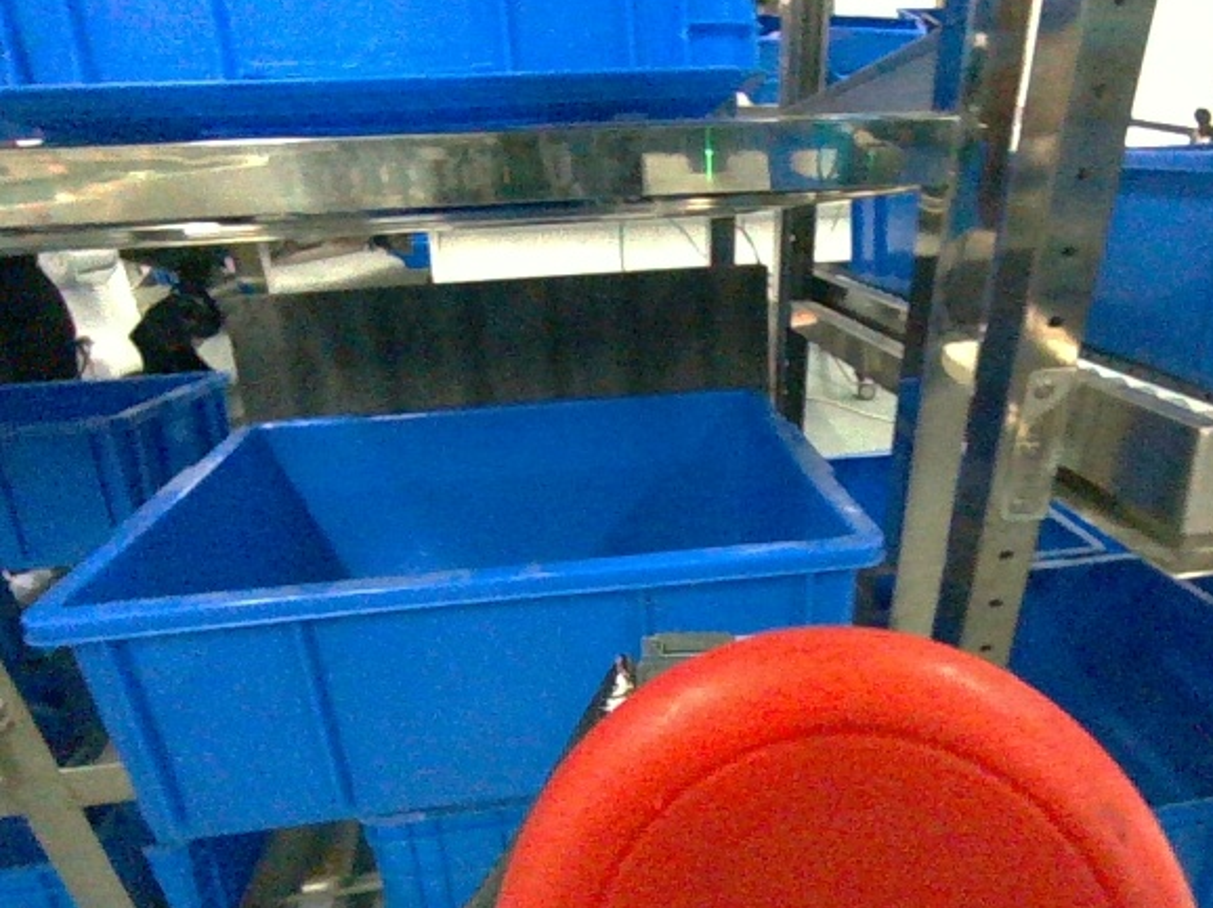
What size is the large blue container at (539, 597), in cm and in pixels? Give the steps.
Real size ≈ 44.2 cm
Endpoints: (75, 649), (874, 560)
Apparent size = sqrt((874 - 75)^2 + (649 - 560)^2) = 804 px
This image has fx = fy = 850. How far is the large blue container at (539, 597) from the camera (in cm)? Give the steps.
Distance from the camera = focal length * real size / apparent size = 850 * 44.2 / 804 = 46.7 cm
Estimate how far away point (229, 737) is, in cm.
49.3
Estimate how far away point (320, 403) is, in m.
0.767
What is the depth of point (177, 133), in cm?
45.4
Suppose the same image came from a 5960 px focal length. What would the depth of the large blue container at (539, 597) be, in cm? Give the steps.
Distance from the camera = focal length * real size / apparent size = 5960 * 44.2 / 804 = 327.7 cm
